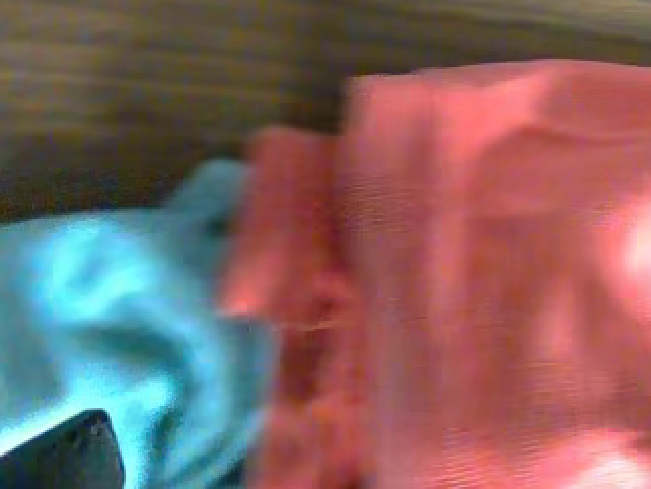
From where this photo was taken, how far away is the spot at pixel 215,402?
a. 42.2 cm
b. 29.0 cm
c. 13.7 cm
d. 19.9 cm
c
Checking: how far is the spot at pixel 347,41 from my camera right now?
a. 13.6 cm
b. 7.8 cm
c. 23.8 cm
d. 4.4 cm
a
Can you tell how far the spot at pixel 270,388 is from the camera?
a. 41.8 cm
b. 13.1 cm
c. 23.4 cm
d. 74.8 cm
b
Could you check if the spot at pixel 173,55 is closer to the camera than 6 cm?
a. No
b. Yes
a
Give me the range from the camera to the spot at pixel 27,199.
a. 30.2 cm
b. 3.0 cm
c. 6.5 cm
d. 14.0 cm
d
